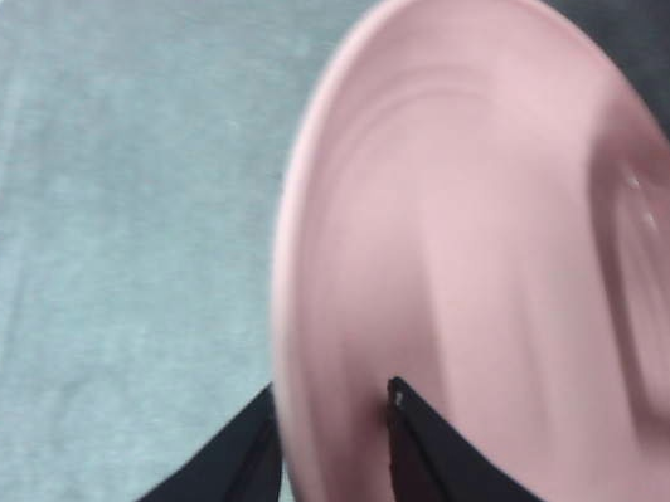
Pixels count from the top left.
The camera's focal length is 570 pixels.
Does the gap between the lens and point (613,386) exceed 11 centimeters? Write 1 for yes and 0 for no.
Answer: 1
